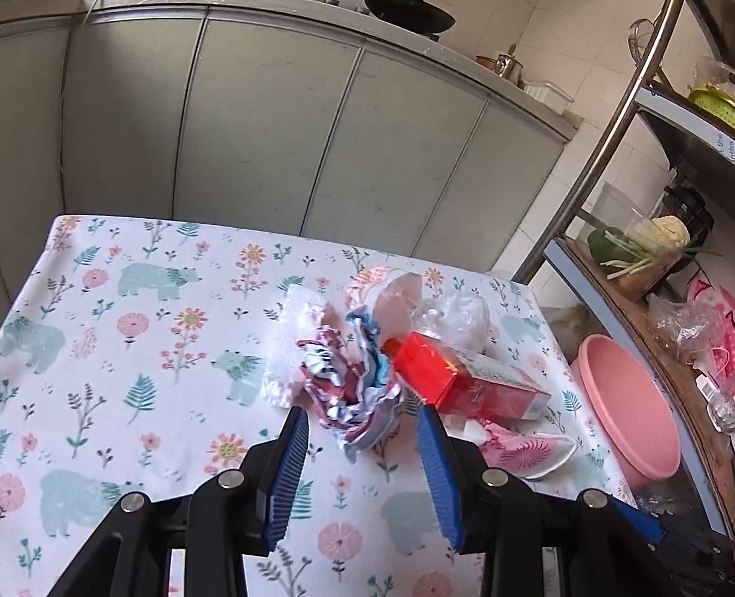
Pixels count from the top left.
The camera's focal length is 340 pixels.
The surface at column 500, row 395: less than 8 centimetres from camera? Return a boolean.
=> false
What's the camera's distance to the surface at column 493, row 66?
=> 103.7 centimetres
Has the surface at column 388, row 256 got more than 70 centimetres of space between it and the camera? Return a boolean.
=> false
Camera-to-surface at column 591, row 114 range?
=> 87.5 centimetres
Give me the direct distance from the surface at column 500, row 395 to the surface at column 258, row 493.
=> 15.4 centimetres
